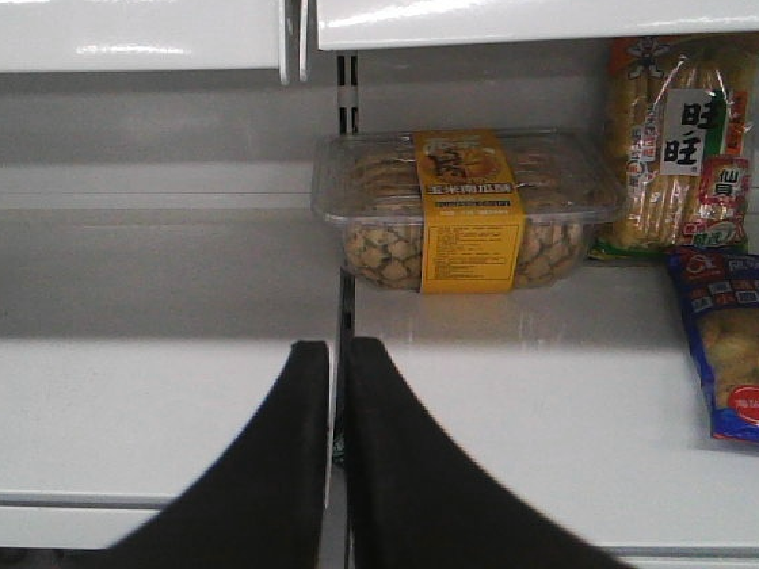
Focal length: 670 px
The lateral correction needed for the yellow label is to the right.
